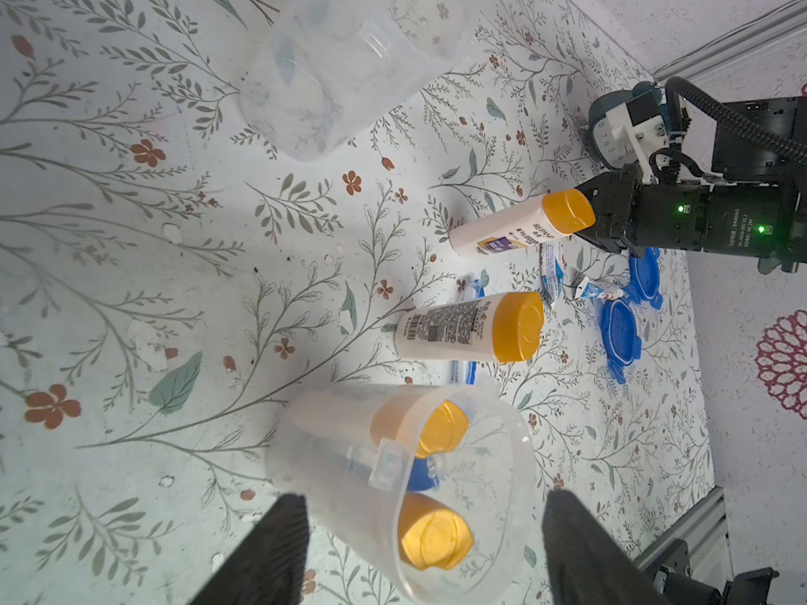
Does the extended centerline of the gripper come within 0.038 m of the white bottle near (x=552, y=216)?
no
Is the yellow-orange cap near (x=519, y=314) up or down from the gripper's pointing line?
Go down.
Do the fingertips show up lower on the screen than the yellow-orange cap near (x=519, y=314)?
Yes.
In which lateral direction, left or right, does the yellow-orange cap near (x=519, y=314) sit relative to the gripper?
Right, I think.
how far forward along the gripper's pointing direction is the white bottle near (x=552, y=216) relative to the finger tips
Around 21.1 cm forward.
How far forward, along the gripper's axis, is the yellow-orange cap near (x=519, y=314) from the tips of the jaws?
The yellow-orange cap near (x=519, y=314) is 13.5 cm ahead.
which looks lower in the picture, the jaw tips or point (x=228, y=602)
In the picture, point (x=228, y=602) appears lower than the jaw tips.
